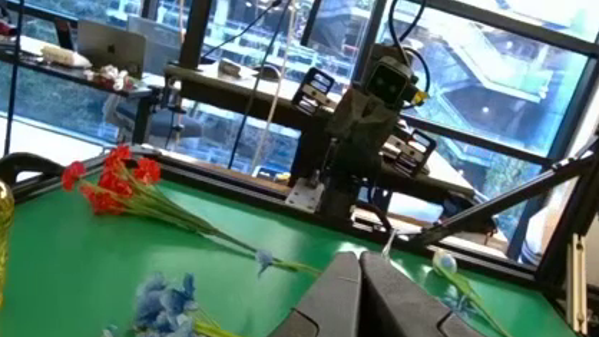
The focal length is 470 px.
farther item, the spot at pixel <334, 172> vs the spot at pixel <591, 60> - The spot at pixel <591, 60>
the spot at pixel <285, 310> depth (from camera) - 47 cm
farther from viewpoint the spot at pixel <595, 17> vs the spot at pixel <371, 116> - The spot at pixel <595, 17>
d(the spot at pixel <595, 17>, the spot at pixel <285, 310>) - 361 cm
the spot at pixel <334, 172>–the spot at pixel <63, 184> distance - 38 cm
